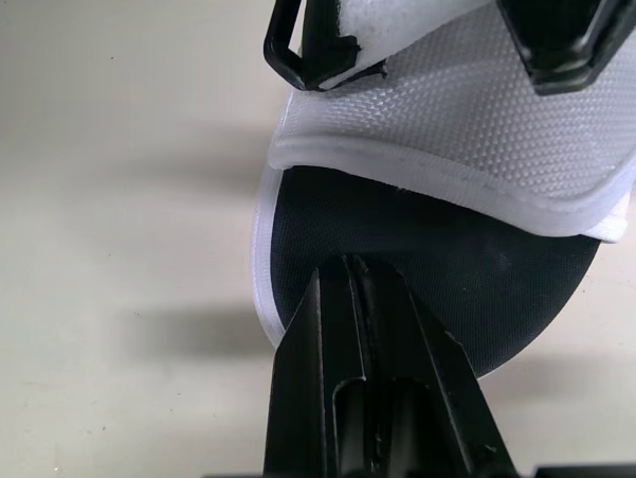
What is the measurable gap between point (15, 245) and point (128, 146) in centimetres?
3.6

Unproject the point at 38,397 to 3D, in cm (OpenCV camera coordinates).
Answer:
(-6.5, 3.7, 9.5)

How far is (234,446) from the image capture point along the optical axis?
10.2cm

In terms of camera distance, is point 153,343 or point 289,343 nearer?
point 289,343

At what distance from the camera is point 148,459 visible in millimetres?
98

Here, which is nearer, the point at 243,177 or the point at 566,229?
the point at 566,229

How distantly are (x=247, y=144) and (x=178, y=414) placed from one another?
7.2cm

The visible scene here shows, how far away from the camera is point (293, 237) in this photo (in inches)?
4.12

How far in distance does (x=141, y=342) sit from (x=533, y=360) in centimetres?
10.5

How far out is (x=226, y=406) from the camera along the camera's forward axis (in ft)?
0.34

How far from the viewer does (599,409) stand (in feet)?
0.39

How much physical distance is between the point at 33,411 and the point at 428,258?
0.329ft

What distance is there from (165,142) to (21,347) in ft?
0.20

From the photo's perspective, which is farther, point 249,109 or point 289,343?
point 249,109

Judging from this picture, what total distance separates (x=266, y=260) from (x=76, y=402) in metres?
0.06

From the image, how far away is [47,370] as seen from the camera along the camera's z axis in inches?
3.78

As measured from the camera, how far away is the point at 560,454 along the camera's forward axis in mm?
113

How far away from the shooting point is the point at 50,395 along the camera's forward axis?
0.313 feet

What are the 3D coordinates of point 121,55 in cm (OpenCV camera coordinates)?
(-5.3, -5.0, 11.0)

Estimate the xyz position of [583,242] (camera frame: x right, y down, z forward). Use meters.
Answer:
(0.068, 0.001, 0.106)

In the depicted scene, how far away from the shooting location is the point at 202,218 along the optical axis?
0.356 feet
